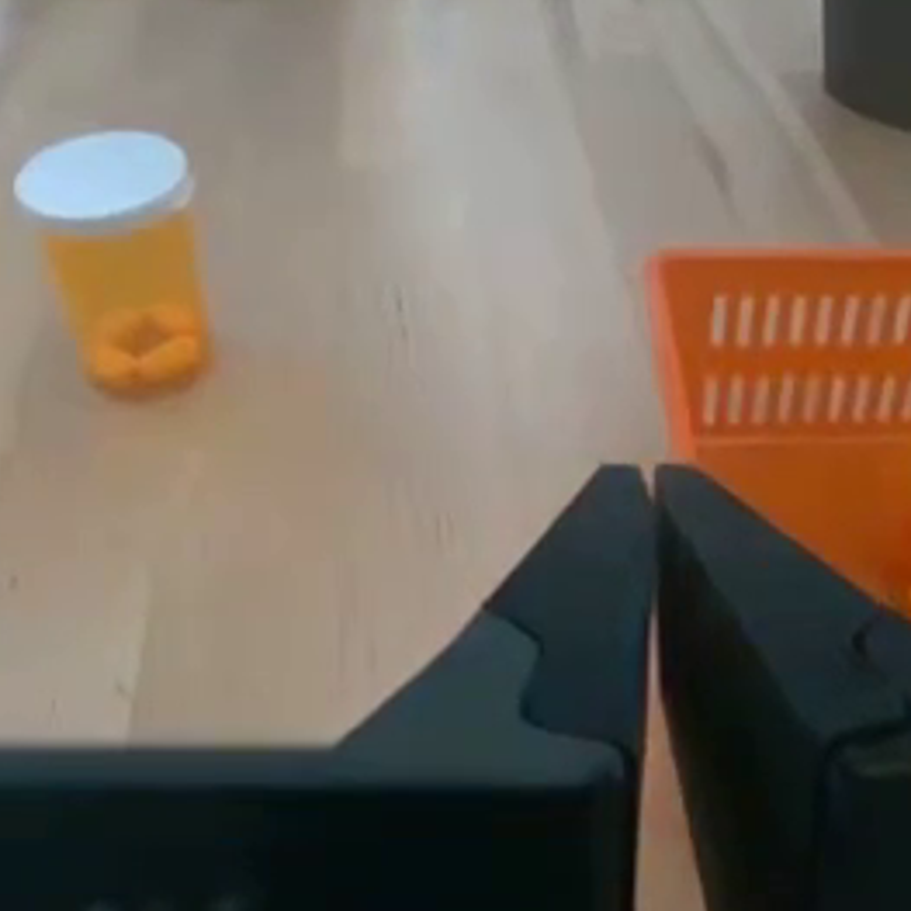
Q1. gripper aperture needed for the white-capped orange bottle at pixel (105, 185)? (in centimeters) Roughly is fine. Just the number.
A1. 4

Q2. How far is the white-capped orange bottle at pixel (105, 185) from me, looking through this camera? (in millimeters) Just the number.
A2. 301

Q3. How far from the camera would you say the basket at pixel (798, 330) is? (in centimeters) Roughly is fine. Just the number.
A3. 30

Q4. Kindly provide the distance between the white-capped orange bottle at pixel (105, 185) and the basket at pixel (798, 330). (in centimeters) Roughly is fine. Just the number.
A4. 19

